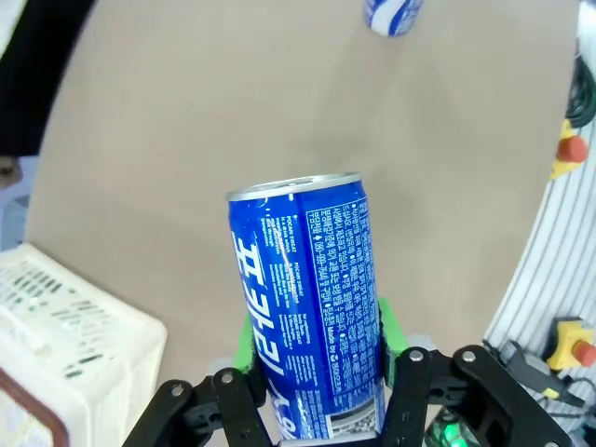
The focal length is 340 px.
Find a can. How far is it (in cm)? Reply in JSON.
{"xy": [301, 230], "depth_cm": 9.8}
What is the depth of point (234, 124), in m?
0.325
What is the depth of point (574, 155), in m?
0.332
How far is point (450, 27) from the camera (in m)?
0.293
